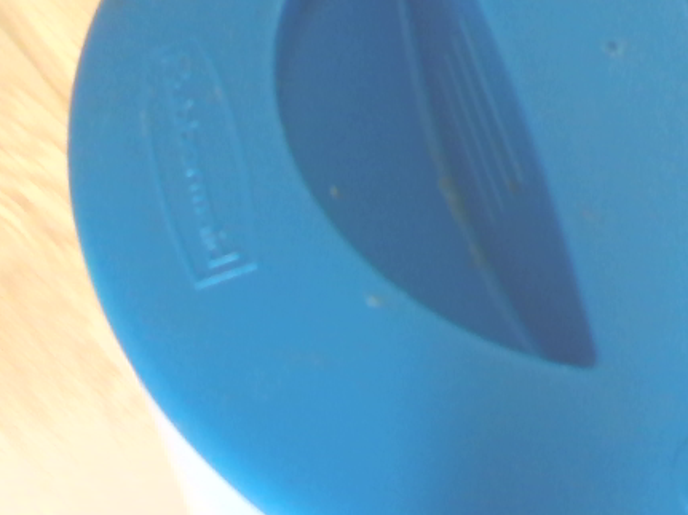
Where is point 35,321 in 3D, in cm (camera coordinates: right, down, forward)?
(-11.9, 2.5, 37.8)

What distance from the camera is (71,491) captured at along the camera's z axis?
0.401 m

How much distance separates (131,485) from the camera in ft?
1.328

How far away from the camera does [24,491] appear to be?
0.398 meters

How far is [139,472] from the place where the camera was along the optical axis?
40.4cm

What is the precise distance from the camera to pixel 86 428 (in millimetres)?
394

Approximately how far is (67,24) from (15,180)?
0.199 feet

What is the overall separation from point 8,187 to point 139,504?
14.2 cm

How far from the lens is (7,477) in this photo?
1.298ft

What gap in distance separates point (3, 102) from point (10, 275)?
6.5 centimetres

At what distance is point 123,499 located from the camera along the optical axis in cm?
40.6

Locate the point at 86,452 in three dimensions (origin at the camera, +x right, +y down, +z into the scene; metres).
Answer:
(-0.104, 0.079, 0.397)

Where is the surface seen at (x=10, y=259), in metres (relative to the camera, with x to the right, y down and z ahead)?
(-0.126, 0.001, 0.371)

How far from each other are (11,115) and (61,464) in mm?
142

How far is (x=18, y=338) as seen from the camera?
0.380m

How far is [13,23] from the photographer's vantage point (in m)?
0.350
